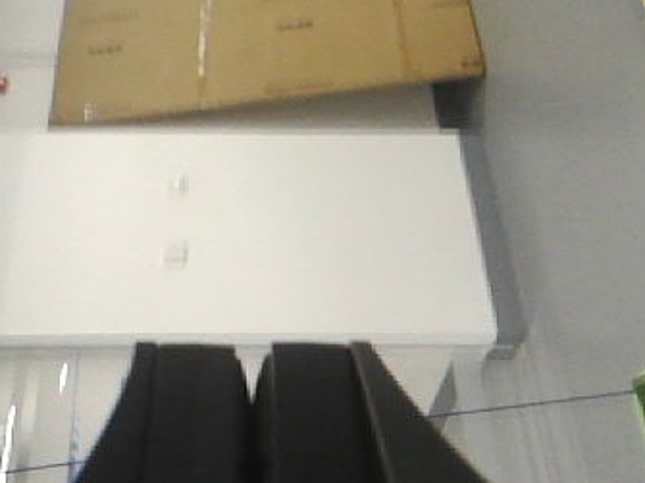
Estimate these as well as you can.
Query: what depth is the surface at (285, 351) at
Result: 4.6 in
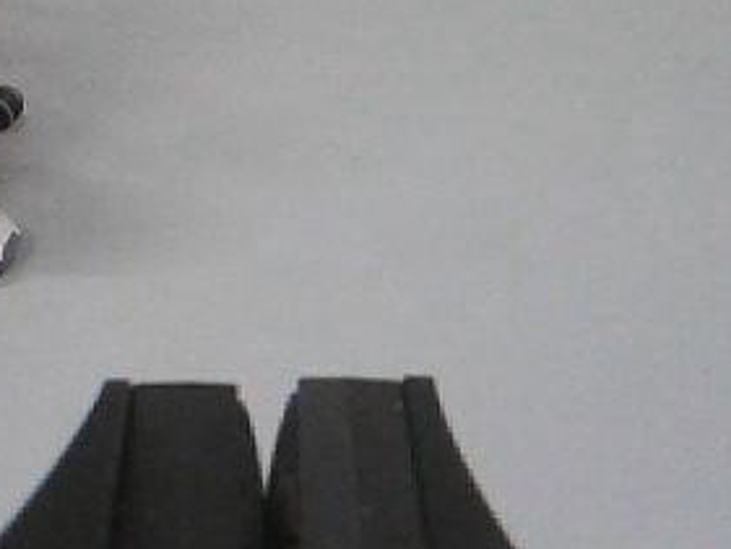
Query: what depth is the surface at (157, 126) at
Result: 66.1 in
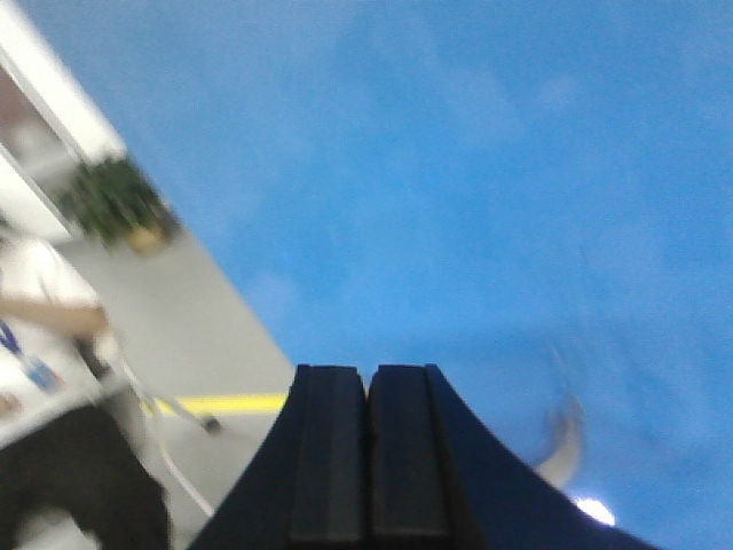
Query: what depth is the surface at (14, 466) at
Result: 47.5 in
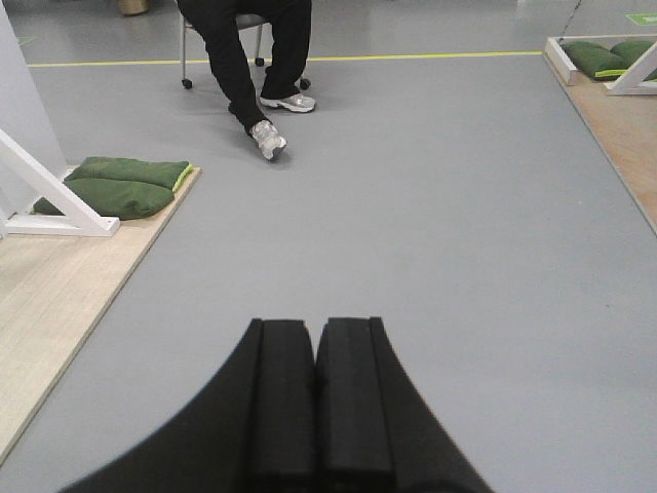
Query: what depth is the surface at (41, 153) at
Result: 74.2 in
